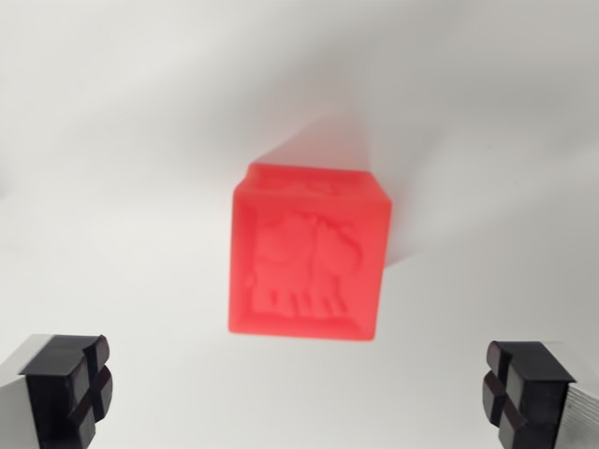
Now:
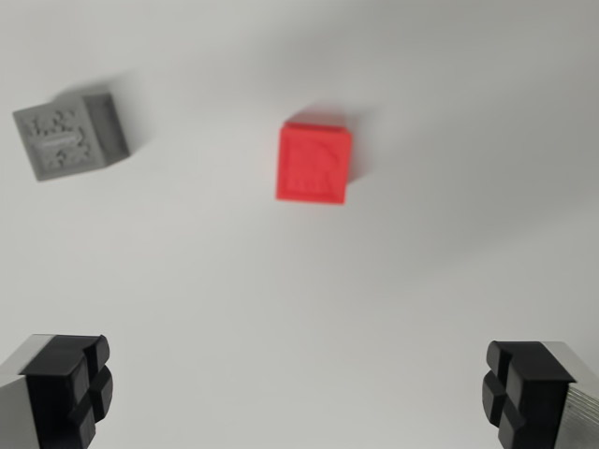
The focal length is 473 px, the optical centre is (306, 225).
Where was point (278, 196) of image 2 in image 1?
[234, 328]
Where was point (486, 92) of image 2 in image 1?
out of view
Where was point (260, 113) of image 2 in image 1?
[206, 145]
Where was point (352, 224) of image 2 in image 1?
[381, 346]
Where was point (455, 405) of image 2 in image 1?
out of view
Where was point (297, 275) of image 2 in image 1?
[281, 430]
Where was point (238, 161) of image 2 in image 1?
[167, 233]
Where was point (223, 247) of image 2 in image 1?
[145, 383]
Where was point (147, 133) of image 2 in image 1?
out of view
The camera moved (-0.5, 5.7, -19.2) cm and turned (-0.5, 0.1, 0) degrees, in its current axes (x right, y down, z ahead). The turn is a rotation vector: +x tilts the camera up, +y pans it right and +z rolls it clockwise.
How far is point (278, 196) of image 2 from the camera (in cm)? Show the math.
Same point in image 1: (234, 328)
Lens distortion: small
Without the rotation = (234, 328) rotated by (0.5, -0.1, 0) degrees = (233, 324)
Disparity in y = 324 - 196 = 128 px
Pixels from centre = 324 - 225 = 99 px
Depth = (focal length * move down - pixels from centre * move ahead) / disparity = (473 * 5.7 - 99 * (-19.2)) / 128 = (2696.1 - (-1900.8)) / 128 = 4596.9 / 128 = 35.9 cm
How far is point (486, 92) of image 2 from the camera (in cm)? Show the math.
Same point in image 1: out of view, so can't triangulate
Depth ≈ 38.7 cm
